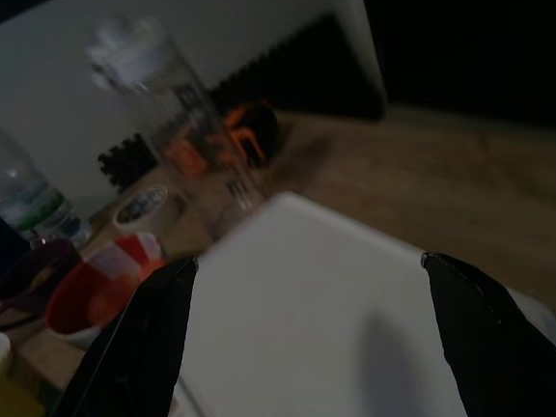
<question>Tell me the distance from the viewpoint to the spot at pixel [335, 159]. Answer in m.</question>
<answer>0.513 m or so.</answer>
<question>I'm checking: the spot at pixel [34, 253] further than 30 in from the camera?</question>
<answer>No.</answer>
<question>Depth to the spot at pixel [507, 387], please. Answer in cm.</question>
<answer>Its depth is about 7.1 cm.</answer>
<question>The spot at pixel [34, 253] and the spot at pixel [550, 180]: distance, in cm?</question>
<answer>Approximately 57.0 cm.</answer>
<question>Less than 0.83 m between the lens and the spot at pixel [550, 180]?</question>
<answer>Yes.</answer>
